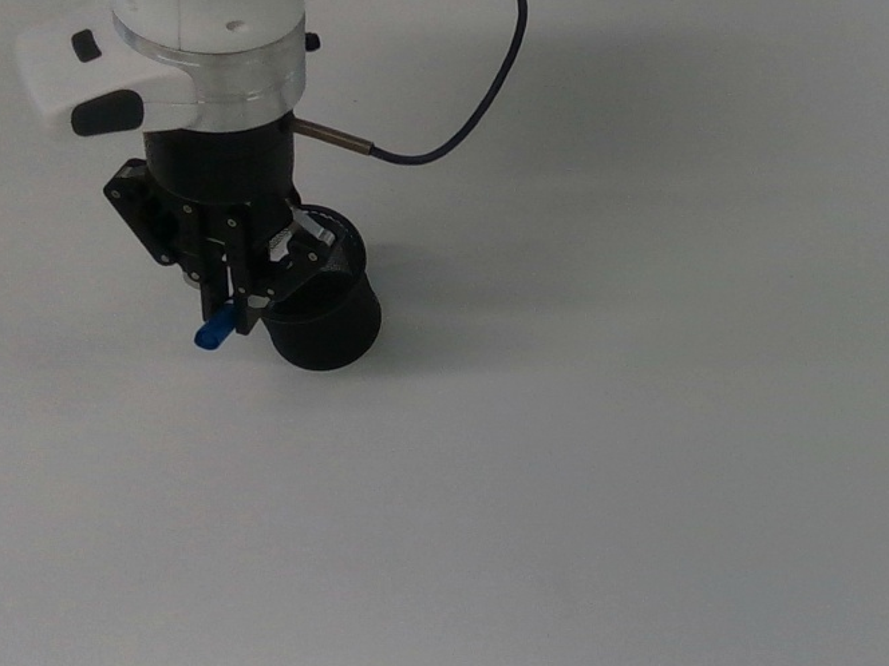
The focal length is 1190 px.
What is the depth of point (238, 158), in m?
0.601
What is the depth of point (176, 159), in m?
0.600
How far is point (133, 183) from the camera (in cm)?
66.9
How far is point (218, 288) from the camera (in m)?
0.723
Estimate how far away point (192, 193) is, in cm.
61.2
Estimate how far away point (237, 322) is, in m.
0.722
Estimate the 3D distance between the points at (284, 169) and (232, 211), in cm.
4.3
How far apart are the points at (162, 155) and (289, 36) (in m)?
0.097
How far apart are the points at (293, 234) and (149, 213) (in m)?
0.088
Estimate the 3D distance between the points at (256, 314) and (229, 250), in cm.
6.3
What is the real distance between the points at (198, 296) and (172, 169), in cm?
13.4
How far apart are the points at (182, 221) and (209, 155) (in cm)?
7.8
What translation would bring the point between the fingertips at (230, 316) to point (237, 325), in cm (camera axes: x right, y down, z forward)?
0.8, 0.6, -1.3
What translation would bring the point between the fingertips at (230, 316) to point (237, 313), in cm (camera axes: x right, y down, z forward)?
1.1, -0.2, -2.2
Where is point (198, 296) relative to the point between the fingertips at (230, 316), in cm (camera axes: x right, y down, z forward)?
-1.4, -1.2, -1.7
